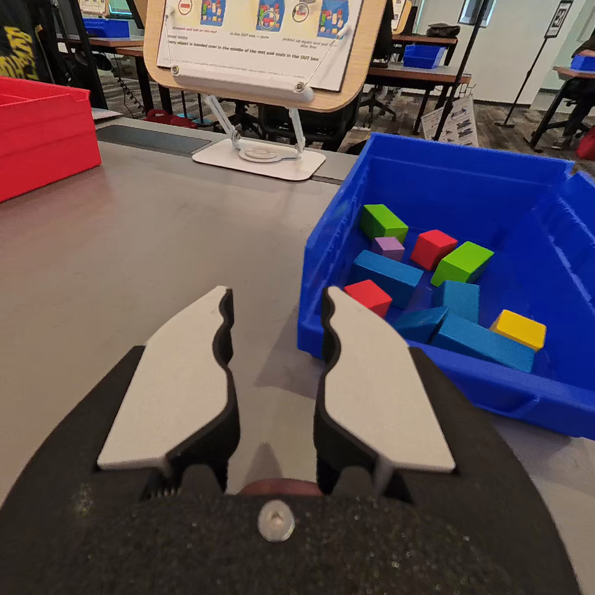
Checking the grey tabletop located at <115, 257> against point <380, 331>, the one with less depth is point <380, 331>.
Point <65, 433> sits 0.06m from the camera.
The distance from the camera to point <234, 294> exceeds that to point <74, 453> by 0.23m.
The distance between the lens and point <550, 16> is 4.91m.
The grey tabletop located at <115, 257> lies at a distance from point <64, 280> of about 0.05m.
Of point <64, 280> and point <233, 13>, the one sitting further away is point <233, 13>.
